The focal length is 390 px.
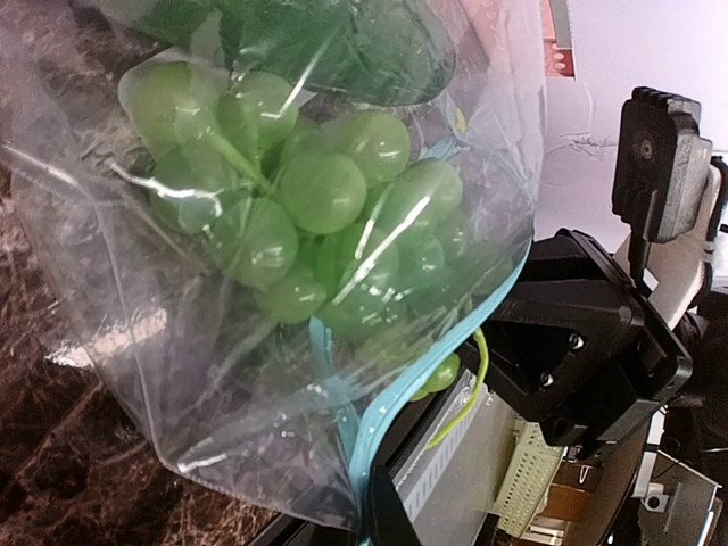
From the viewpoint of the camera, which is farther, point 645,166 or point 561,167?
point 561,167

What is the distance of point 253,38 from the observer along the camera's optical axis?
0.272 ft

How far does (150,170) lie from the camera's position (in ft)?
0.241

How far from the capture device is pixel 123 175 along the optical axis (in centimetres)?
7.0

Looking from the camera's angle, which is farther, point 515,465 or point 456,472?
point 515,465

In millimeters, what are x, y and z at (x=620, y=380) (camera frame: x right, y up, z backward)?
(104, -41, -124)

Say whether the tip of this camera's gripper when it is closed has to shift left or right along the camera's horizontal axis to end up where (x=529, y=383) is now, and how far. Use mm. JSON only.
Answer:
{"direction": "right", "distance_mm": 70}

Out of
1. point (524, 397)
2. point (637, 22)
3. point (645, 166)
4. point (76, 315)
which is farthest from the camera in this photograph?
point (637, 22)

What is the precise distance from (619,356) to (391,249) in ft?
0.362

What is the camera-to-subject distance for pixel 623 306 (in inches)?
4.67

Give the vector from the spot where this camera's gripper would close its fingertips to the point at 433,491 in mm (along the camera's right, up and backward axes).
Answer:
(60, -118, -179)

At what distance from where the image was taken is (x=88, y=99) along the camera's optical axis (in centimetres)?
6.1

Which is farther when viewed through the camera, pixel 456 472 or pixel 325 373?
pixel 456 472

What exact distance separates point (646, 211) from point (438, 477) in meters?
0.246

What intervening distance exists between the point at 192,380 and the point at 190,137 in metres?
0.057

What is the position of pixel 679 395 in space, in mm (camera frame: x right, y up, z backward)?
(166, -62, -144)

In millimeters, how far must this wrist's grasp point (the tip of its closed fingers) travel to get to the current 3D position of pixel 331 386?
27

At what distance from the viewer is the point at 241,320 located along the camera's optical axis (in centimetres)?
9.3

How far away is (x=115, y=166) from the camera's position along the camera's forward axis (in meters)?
0.069

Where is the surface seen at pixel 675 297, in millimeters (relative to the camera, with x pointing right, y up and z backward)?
(132, -10, -123)

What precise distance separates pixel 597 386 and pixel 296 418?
0.396 ft

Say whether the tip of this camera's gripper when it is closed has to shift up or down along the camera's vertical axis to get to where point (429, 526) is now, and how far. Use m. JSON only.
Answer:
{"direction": "down", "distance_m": 0.158}

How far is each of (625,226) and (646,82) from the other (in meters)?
0.248

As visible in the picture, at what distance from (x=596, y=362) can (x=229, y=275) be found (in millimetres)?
136

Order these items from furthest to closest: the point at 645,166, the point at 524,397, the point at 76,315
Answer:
1. the point at 524,397
2. the point at 645,166
3. the point at 76,315

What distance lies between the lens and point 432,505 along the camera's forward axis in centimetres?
27.5

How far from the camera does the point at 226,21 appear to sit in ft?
0.253
